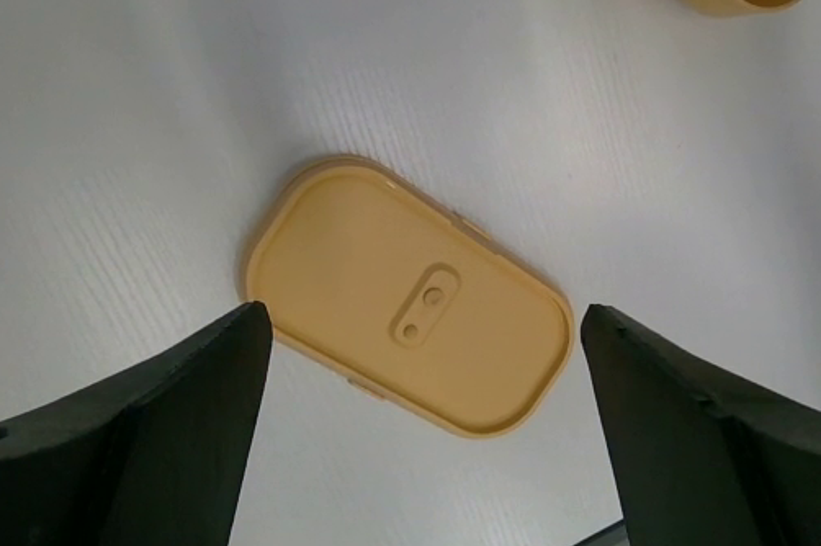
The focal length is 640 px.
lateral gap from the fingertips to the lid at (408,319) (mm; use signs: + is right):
-15
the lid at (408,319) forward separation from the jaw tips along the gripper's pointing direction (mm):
100
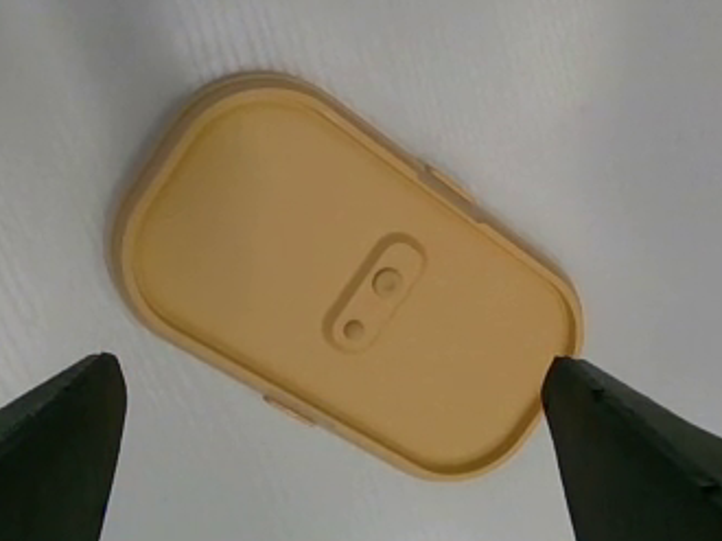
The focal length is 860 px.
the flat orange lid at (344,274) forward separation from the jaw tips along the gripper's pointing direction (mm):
114
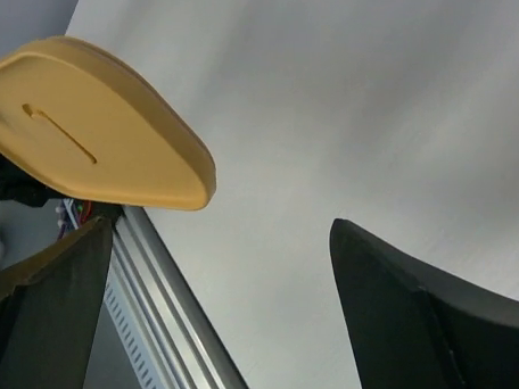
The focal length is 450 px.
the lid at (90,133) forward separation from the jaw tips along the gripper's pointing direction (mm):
63
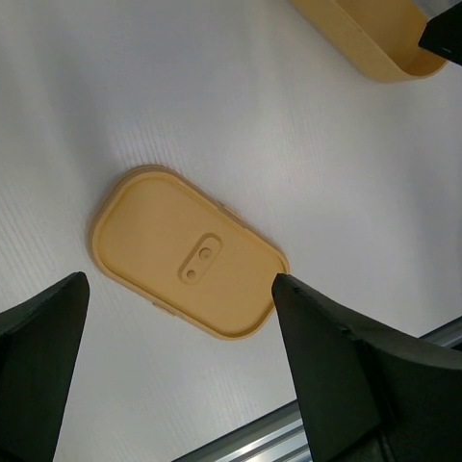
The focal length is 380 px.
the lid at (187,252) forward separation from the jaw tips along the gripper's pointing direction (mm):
111
